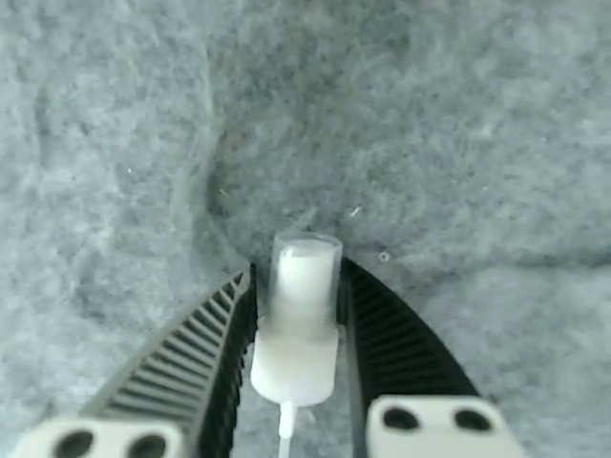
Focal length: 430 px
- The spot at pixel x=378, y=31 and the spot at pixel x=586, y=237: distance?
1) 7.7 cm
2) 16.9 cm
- 1
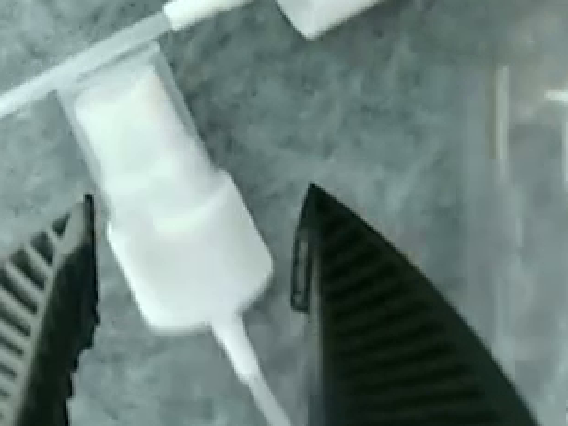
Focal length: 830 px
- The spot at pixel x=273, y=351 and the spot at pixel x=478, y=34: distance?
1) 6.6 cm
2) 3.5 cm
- 1
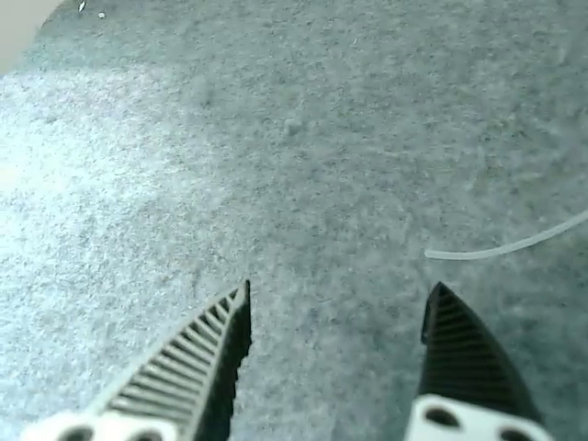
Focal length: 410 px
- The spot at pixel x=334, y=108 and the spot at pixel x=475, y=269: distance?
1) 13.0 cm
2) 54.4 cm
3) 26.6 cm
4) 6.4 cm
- 1
